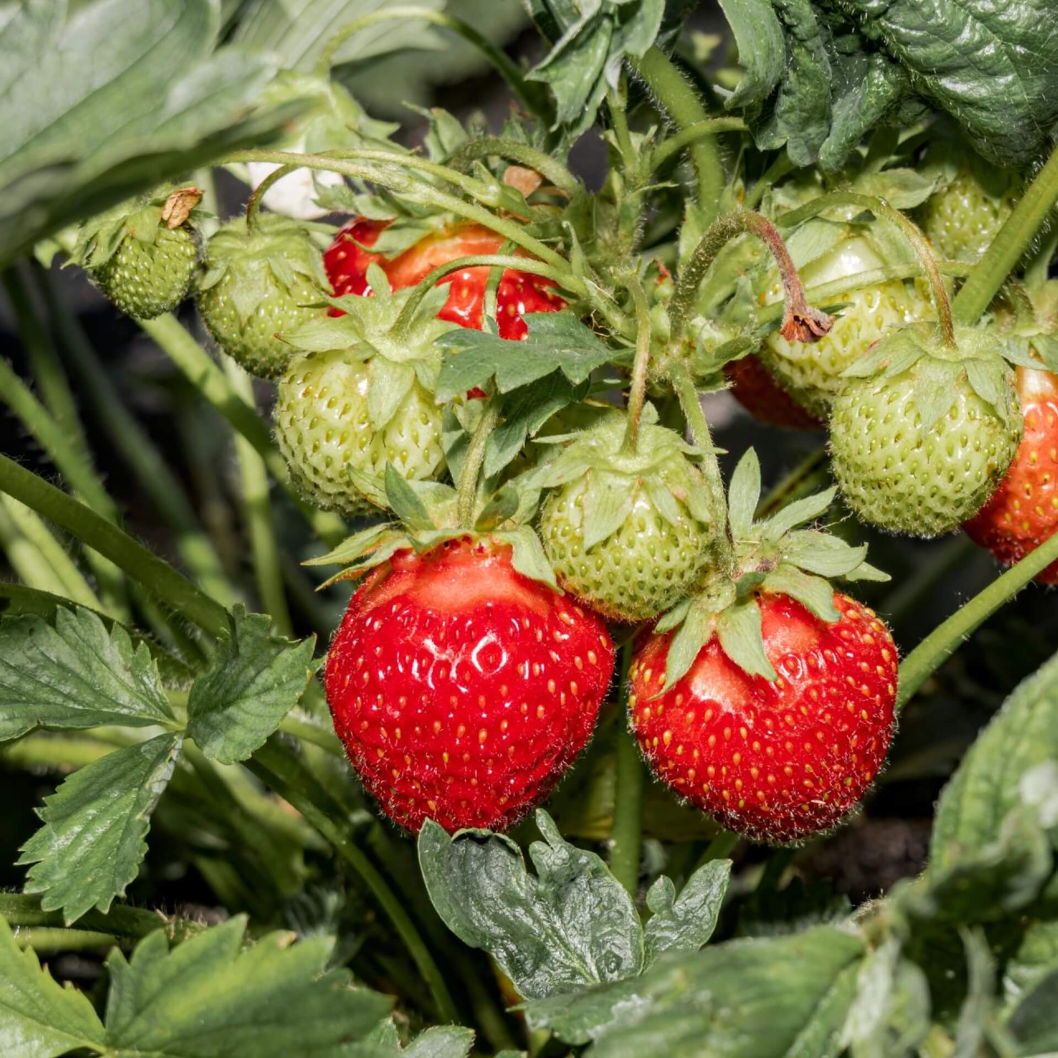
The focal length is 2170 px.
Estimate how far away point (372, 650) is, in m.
0.26
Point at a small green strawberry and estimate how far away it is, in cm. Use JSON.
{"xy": [361, 399], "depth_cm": 26.5}
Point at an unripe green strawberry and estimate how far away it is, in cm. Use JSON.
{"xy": [926, 430], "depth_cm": 25.4}
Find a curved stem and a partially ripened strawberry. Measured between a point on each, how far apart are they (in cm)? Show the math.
Curved stem: pixel (408, 192), depth ~ 26.6 cm
Partially ripened strawberry: pixel (463, 685), depth ~ 25.4 cm
Gap in the image plane ~ 6.0 cm
Depth gap = 26.6 - 25.4 = 1.2 cm
Total distance = sqrt(gap in the image plane**2 + depth gap**2) = sqrt(6.0**2 + 1.2**2) = 6.1 cm
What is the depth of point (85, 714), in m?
0.27
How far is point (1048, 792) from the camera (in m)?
0.20
